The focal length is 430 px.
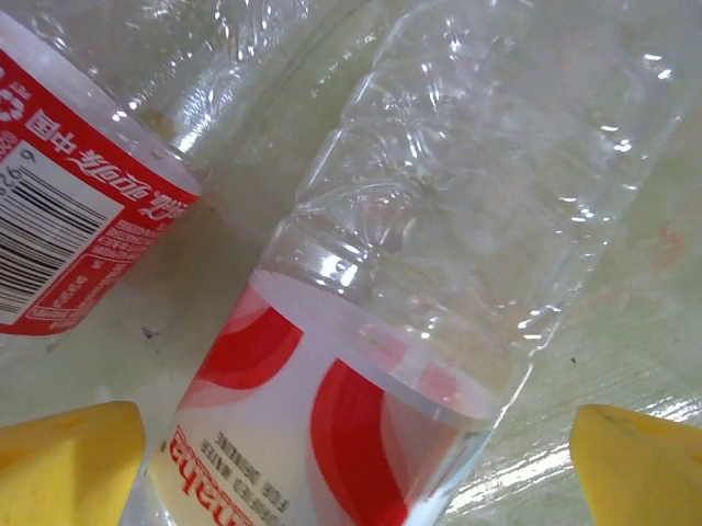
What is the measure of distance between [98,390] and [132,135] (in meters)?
0.093

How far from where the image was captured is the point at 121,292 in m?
0.133

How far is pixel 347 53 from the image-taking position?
132mm

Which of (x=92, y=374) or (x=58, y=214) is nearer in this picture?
(x=58, y=214)

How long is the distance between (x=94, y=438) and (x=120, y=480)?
0.017 meters

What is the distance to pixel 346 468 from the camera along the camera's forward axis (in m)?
0.074

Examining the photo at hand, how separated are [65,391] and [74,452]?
7.6 cm

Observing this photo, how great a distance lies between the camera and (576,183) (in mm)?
140

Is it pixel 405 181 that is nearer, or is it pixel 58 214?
pixel 58 214

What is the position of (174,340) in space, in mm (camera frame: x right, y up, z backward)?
(-55, -24, -135)

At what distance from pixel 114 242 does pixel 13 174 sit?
0.021 m

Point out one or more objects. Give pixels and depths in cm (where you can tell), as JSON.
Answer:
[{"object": "red-labelled bottle", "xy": [77, 242], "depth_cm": 8.3}, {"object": "crumpled clear bottle", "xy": [428, 252]}]

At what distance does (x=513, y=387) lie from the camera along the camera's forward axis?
5.63 inches

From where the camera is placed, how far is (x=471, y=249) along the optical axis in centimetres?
13.9

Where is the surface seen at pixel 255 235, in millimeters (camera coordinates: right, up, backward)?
(-30, 9, -134)

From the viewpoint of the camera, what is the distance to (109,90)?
0.421 feet

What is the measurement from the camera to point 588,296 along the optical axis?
0.143 m
